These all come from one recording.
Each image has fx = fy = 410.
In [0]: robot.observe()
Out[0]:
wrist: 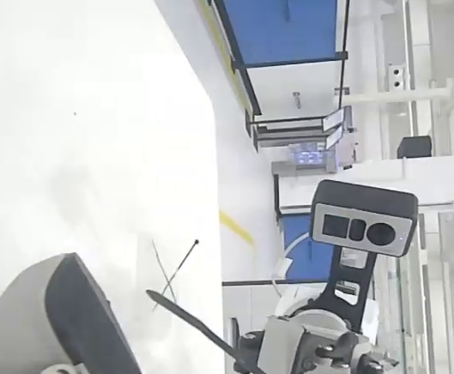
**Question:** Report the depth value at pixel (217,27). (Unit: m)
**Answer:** In camera coordinates, pixel (217,27) has a depth of 3.08 m.

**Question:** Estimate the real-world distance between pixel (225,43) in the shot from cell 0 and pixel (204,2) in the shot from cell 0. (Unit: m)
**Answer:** The distance separating pixel (225,43) in the shot from cell 0 and pixel (204,2) in the shot from cell 0 is roughly 0.39 m.

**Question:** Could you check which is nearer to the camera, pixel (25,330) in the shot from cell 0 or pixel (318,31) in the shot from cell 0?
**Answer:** Of pixel (318,31) in the shot from cell 0 and pixel (25,330) in the shot from cell 0, the one nearer the lens is pixel (25,330) in the shot from cell 0.

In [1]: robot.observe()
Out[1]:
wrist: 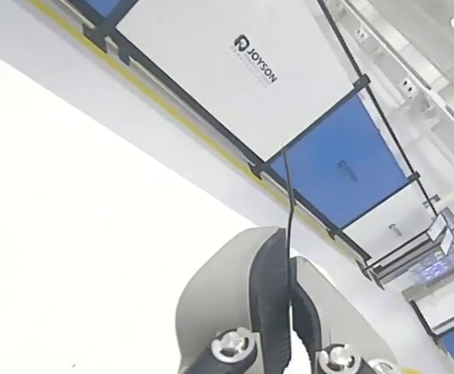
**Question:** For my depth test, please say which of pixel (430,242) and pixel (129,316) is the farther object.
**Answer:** Between pixel (430,242) and pixel (129,316), the one lying at greater depth is pixel (430,242).

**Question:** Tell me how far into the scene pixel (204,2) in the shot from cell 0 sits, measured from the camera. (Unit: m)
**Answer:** The distance between the lens and pixel (204,2) in the shot from cell 0 is 2.86 m.

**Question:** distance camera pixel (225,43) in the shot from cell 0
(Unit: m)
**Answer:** The distance from the camera to pixel (225,43) in the shot from cell 0 is 3.21 m.

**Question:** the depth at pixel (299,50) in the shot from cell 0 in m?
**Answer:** The distance from the camera to pixel (299,50) in the shot from cell 0 comes out to 3.20 m.

